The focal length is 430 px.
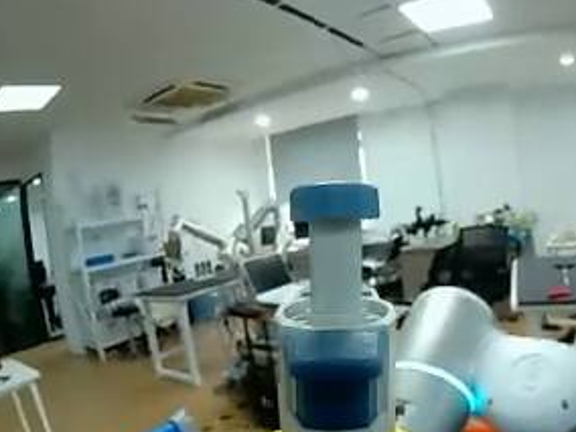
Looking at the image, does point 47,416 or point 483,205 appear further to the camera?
point 483,205

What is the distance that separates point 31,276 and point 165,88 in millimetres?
3317

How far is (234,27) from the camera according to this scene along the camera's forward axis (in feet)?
9.509

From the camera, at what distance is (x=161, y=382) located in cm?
329.6

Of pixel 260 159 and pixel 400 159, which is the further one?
pixel 260 159

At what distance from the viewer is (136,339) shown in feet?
14.527

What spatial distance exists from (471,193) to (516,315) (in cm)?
200.6

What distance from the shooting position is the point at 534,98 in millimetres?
4495

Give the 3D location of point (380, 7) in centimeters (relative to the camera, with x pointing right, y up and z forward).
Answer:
(61.1, 151.3, 277.7)

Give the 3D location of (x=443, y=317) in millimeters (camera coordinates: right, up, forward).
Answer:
(150, -97, 391)

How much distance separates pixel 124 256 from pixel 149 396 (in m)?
2.261

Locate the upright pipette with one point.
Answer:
(335, 355)

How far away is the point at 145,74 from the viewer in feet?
11.431

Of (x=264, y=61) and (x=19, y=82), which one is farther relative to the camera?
(x=264, y=61)

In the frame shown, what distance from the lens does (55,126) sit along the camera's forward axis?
4.304m

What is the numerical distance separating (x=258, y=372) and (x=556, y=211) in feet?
13.129

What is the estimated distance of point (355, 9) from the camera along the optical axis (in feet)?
9.233

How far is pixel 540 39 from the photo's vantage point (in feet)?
9.915
